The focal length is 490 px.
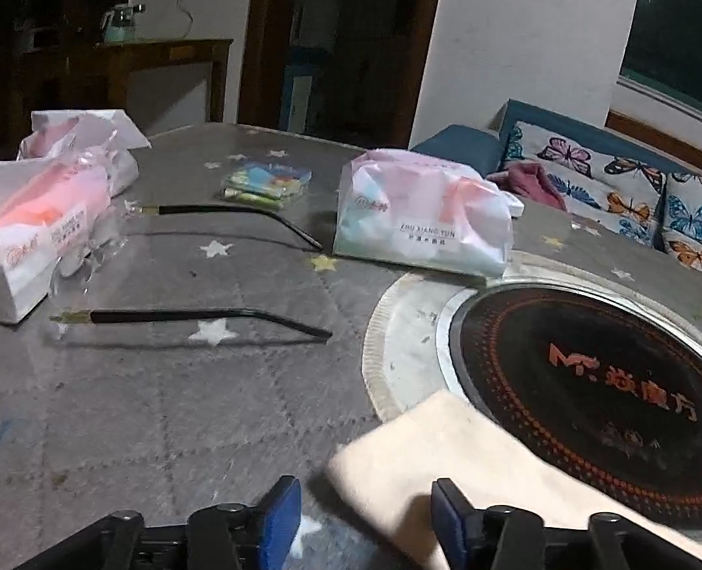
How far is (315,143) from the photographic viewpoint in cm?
63.8

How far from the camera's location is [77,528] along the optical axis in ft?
0.44

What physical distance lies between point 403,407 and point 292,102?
10.423 feet

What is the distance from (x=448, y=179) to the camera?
323 mm

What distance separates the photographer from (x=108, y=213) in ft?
1.01

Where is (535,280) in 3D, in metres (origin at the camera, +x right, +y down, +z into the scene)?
(0.147, -0.007, 0.369)

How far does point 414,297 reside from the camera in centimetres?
30.9

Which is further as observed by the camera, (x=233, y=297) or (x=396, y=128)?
(x=396, y=128)

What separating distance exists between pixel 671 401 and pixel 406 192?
0.736 feet

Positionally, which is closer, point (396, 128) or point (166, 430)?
point (166, 430)

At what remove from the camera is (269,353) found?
234 millimetres

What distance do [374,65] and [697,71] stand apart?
91.00 inches

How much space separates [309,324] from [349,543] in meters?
0.13

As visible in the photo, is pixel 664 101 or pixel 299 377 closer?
pixel 299 377

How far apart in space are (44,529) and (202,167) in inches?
16.26

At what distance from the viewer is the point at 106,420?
0.592 ft

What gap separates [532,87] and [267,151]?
5.272 ft

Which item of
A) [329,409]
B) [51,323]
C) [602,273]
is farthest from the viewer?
[602,273]

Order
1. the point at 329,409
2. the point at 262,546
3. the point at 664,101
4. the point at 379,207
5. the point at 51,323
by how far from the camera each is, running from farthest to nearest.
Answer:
the point at 664,101
the point at 379,207
the point at 51,323
the point at 329,409
the point at 262,546

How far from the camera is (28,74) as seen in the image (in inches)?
68.03

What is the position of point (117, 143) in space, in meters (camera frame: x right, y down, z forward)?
(-0.206, -0.134, 0.386)

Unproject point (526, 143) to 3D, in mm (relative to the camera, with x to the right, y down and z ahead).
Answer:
(633, -541, 1660)

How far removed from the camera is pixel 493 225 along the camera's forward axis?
31.9 cm
